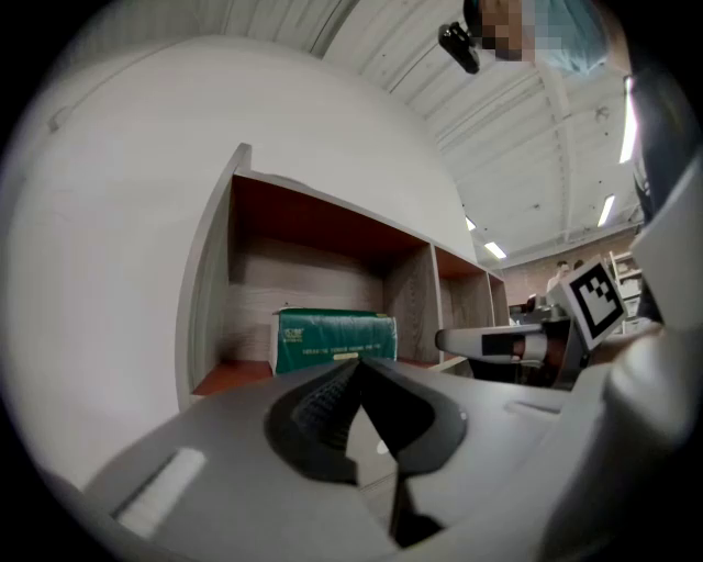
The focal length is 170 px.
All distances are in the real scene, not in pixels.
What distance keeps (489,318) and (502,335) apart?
1.310ft

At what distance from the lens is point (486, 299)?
0.41 meters

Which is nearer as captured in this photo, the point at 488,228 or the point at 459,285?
the point at 459,285

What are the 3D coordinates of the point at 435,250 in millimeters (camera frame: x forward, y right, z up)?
(304, 164, 58)

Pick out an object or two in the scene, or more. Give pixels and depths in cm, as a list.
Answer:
- pack (332, 339): 17.8 cm

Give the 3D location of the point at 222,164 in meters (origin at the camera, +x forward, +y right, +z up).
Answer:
(0.242, -0.262, 0.235)

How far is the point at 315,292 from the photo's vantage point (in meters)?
0.29

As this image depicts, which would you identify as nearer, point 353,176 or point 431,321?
point 431,321

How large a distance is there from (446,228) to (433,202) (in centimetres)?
12.6

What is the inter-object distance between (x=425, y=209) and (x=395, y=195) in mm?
161

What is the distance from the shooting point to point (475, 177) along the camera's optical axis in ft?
5.21

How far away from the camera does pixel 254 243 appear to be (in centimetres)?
25.6

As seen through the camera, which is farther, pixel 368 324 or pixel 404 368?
pixel 368 324

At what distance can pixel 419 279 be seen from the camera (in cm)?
28.8

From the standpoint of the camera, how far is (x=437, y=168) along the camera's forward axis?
2.644ft

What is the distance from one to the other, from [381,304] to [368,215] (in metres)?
0.21

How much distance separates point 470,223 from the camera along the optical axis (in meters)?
2.04

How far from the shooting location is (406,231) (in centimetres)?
24.7
